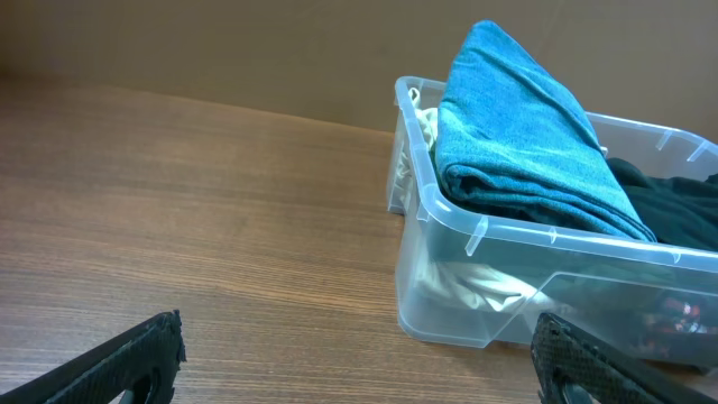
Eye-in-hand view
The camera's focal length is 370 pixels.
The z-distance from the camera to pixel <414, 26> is 52.9cm.
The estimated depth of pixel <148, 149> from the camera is 44.7cm.
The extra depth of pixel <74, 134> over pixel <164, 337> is 35.8cm.
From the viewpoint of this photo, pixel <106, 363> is 6.8cm away.
